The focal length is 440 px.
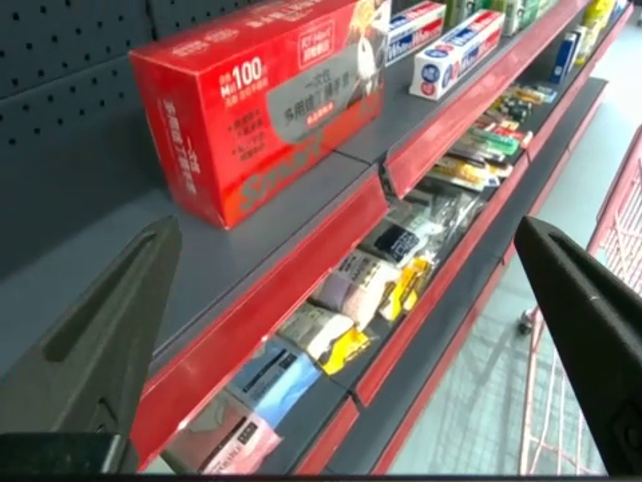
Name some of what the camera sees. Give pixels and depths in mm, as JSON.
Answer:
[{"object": "red glove box", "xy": [265, 109], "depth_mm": 319}, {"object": "grey shelf", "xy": [91, 255], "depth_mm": 332}]

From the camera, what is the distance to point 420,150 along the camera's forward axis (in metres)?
0.46

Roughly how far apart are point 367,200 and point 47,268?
0.26m

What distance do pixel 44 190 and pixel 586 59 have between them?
6.002 feet

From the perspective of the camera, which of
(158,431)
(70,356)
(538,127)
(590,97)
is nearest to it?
(70,356)

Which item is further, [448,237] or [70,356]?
[448,237]

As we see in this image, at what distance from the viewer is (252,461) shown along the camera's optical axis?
598 mm

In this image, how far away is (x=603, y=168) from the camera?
2.02 meters

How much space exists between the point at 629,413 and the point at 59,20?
1.805 ft

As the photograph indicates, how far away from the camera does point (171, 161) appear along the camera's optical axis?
1.085 ft

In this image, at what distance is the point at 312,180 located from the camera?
391 mm

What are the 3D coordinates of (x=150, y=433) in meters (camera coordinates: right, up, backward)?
(-0.099, -0.112, -0.253)

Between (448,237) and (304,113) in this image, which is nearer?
(304,113)

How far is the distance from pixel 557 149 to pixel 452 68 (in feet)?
5.17

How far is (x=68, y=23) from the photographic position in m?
0.46

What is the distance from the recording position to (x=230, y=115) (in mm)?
293

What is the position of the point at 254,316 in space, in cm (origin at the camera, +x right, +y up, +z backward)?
(-4.6, -5.3, -30.7)

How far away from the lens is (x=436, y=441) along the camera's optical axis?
1.14 metres
